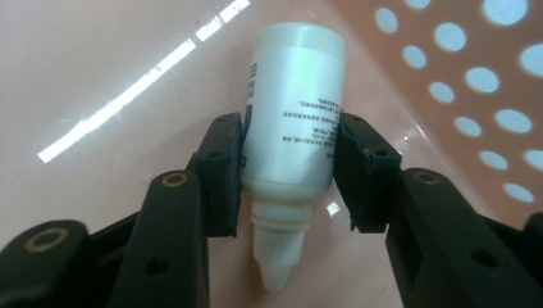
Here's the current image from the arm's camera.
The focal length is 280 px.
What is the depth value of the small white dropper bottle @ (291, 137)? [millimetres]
82
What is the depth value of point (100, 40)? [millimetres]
102
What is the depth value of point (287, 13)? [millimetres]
108
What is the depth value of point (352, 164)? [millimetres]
81
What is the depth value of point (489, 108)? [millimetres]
82
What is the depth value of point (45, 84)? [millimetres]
101
